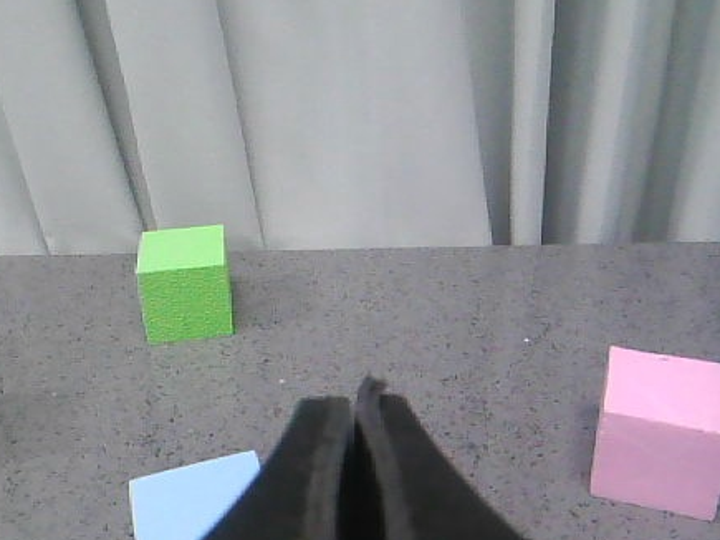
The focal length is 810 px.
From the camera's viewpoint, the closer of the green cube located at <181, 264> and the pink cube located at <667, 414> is the pink cube.
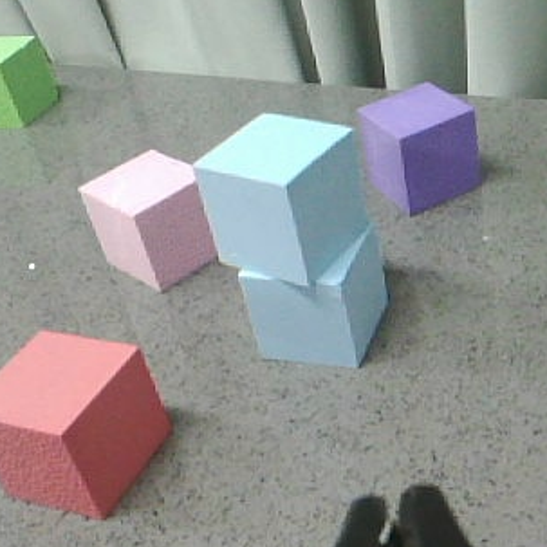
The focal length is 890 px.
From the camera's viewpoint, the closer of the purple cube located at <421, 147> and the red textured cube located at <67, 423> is the red textured cube.
